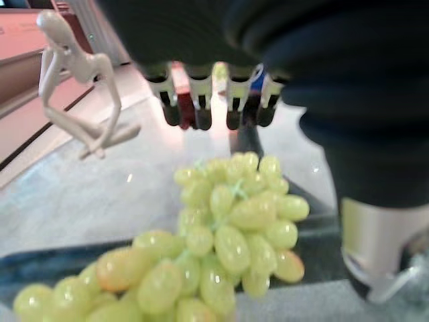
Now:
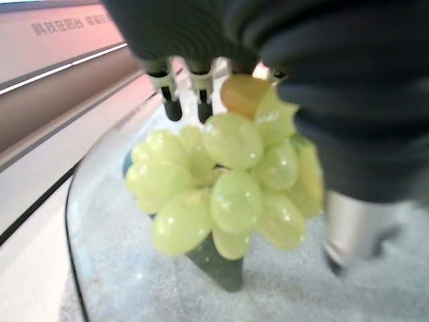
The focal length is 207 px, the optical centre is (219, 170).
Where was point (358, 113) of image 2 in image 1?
on the gripper
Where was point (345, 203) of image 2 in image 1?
on the gripper
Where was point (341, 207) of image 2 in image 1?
on the gripper
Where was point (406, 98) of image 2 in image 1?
on the gripper
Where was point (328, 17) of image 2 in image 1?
on the gripper
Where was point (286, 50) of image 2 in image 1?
on the gripper
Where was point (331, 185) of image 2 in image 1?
on the gripper
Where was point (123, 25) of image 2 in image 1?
on the gripper
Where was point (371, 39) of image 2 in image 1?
on the gripper
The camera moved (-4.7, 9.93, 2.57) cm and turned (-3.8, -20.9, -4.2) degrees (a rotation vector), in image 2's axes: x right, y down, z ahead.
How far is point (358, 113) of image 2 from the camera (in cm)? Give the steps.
Match in image 1: it moves with the camera, so can't triangulate
Depth: about 4.9 cm
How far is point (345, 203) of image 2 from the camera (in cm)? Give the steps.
Match in image 1: it moves with the camera, so can't triangulate
Depth: about 6.3 cm
